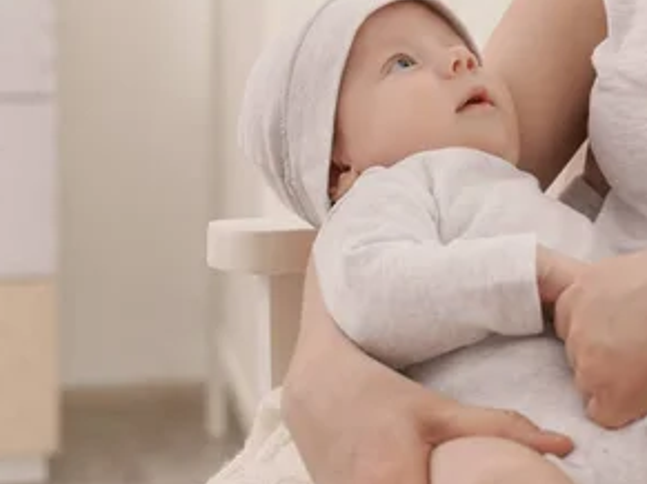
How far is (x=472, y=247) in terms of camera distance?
3.26ft

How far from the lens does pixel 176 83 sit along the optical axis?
2971 mm

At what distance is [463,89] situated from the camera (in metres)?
1.16

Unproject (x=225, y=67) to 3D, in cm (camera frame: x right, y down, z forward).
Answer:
(-16, -29, 283)

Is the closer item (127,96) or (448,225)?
(448,225)

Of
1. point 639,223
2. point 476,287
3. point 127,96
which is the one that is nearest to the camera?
point 476,287

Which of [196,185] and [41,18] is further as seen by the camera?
[196,185]

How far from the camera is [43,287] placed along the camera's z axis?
261 centimetres

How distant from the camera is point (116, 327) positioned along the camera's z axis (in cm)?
306

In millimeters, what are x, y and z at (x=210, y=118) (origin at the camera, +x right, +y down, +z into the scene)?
(-197, -215, 2982)

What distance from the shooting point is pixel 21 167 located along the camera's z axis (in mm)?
2569

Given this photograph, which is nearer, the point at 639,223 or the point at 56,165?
the point at 639,223

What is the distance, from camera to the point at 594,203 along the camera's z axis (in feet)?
4.16

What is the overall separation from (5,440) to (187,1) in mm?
823

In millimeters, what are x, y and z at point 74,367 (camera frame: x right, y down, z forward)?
(-444, 225, 3059)

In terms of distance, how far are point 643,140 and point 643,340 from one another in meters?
0.25

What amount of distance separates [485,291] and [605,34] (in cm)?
35

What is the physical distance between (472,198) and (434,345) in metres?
0.11

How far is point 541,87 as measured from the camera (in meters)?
1.24

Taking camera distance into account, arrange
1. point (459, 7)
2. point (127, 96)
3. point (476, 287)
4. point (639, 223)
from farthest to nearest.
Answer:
point (127, 96)
point (459, 7)
point (639, 223)
point (476, 287)

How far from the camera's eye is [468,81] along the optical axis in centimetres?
116

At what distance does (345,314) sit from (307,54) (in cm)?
21

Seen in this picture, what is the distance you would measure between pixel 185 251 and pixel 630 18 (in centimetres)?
195
